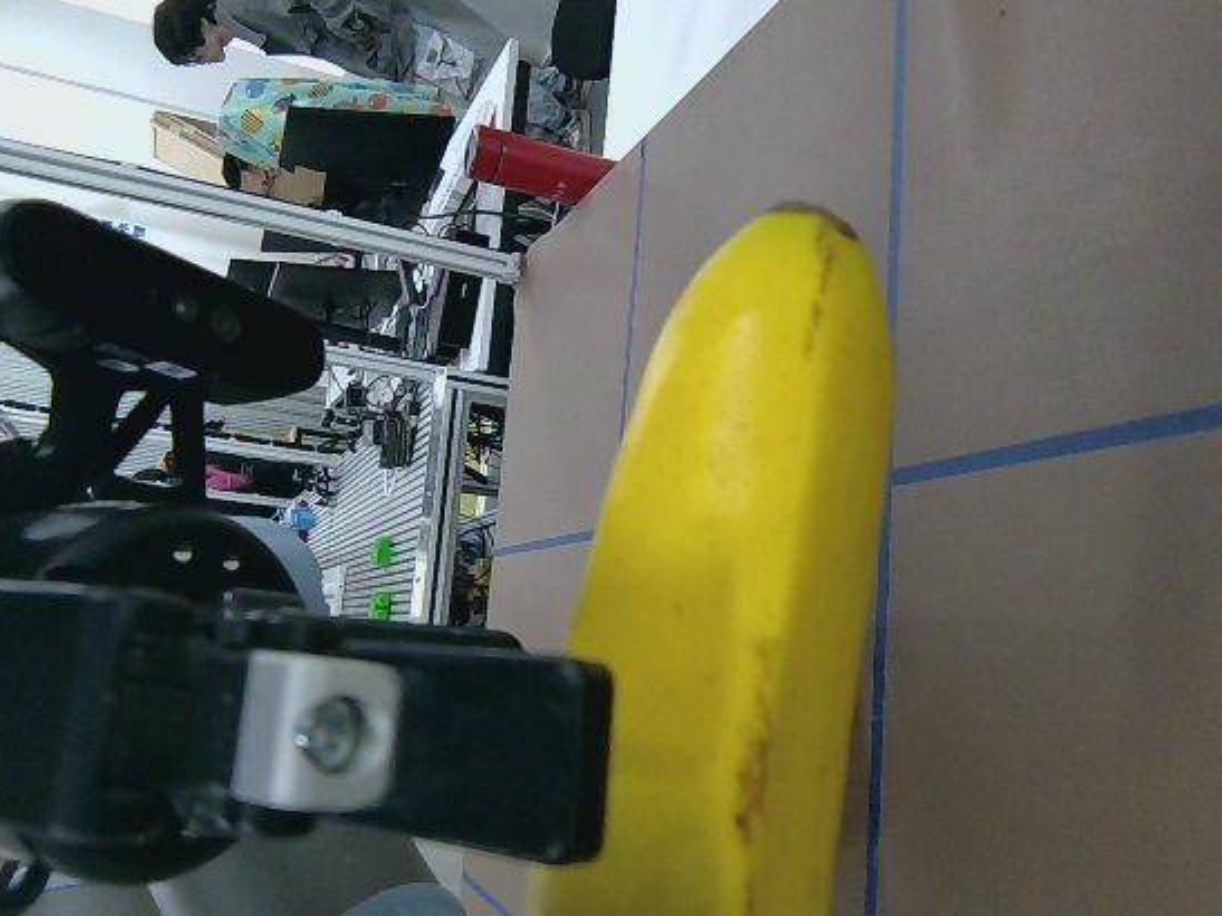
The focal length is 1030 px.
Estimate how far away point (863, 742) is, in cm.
59.5
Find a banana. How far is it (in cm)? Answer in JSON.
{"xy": [724, 604], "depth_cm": 13.3}
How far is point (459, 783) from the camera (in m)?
0.103
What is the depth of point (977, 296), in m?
0.555
